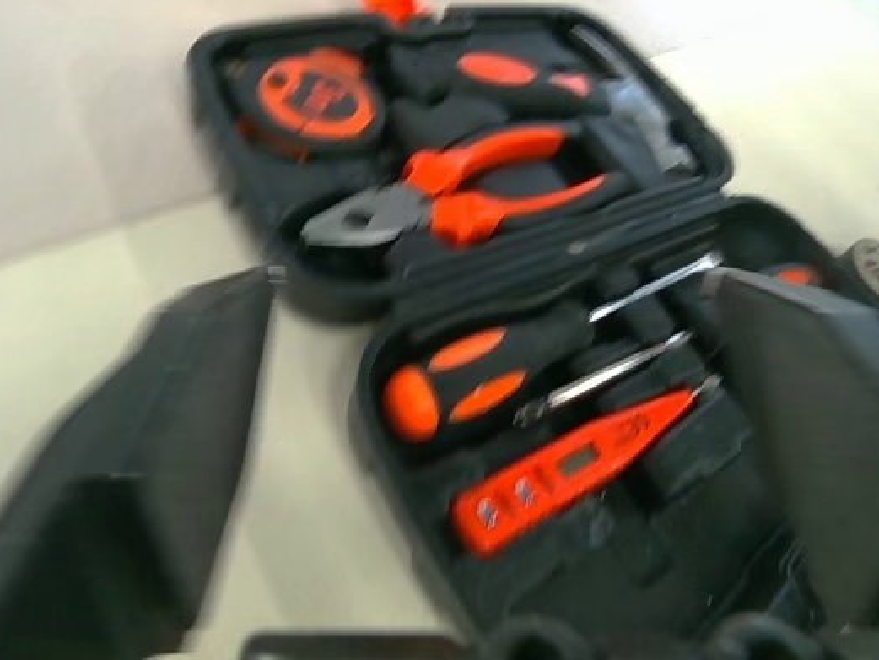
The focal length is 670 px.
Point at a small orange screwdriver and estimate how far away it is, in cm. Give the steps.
Pixel: (576, 468)
Opposite edges: (573, 431), (605, 483)
Apparent span = √((605 - 573)² + (483 - 431)²) = 61 px
Actual span ≈ 1.8 cm
Distance from the camera = focal length · actual span / apparent span = 670 · 1.8 / 61 = 19.8 cm
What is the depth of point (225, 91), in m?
0.247
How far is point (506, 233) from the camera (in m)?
0.255
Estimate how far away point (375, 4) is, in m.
0.327
